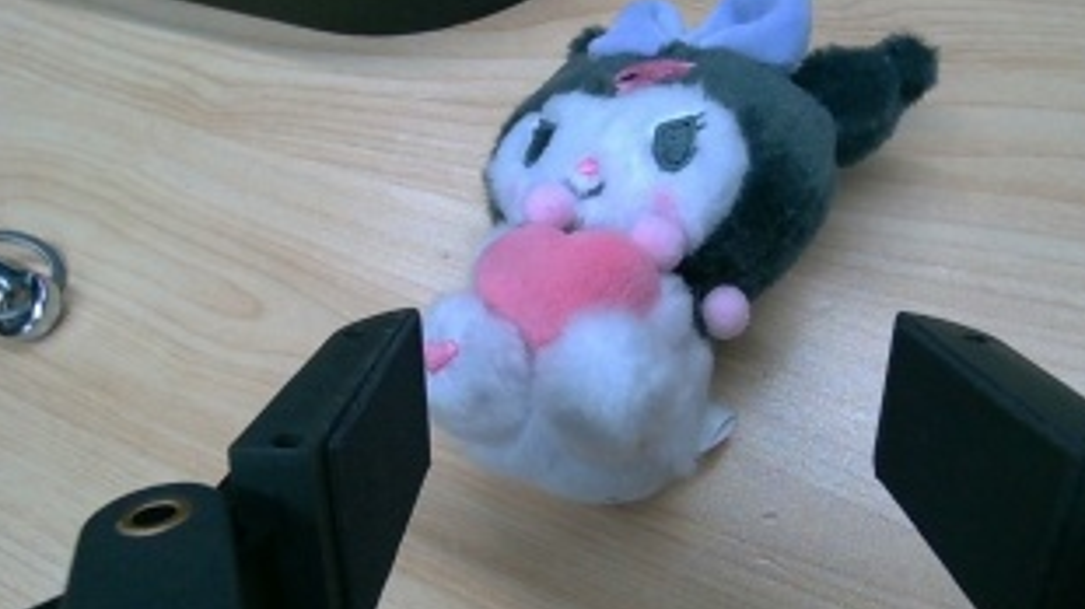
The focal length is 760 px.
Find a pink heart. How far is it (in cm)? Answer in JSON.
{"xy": [551, 274], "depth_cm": 12.8}
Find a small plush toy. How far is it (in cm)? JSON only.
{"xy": [670, 152], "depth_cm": 14.1}
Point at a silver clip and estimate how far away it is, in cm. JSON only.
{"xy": [22, 313], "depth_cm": 19.6}
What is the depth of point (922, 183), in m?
0.188
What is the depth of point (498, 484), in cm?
16.5
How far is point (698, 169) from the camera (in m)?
0.139
